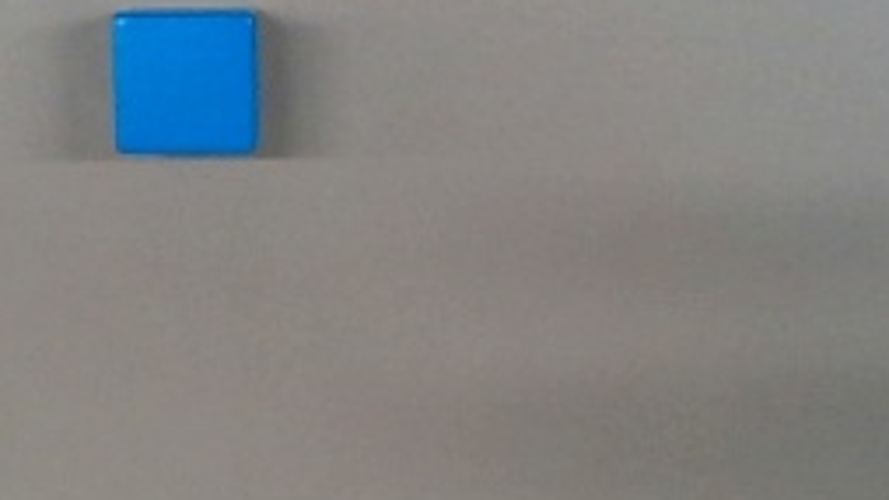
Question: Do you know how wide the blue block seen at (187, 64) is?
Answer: about 5.0 centimetres

